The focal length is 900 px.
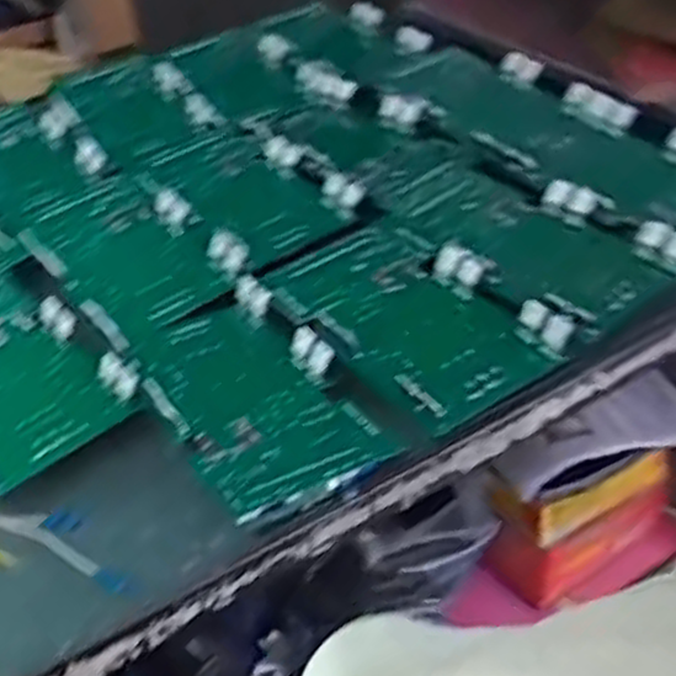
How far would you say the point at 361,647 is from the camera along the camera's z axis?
301mm

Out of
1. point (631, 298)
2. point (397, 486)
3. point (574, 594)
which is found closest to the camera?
point (397, 486)

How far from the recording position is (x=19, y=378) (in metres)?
0.70

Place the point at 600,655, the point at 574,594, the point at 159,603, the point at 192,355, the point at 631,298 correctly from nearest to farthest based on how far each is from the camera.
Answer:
the point at 600,655 < the point at 159,603 < the point at 192,355 < the point at 631,298 < the point at 574,594

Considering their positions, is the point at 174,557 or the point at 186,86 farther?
the point at 186,86

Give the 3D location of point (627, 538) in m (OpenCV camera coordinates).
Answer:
(0.305, 0.213, 0.971)

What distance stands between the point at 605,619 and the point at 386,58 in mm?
1136

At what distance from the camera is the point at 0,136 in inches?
40.63

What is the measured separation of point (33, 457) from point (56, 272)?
0.22 meters

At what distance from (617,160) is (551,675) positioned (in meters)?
0.91

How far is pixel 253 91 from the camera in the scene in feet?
4.15

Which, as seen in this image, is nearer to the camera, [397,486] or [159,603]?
[159,603]

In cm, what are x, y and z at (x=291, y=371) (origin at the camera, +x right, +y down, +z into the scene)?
(-3.6, 2.5, 68.4)

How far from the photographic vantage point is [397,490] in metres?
0.64

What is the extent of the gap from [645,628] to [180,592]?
38.5 centimetres

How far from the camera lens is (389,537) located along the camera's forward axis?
2.925 ft

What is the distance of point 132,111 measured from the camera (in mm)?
1070

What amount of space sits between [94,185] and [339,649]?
726mm

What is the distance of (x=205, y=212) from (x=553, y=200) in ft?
1.06

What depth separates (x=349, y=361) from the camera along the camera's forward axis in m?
0.68

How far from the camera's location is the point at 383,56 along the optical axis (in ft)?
4.22

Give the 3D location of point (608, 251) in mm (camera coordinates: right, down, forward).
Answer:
(239, -75, 830)

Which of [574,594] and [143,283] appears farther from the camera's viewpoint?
[574,594]
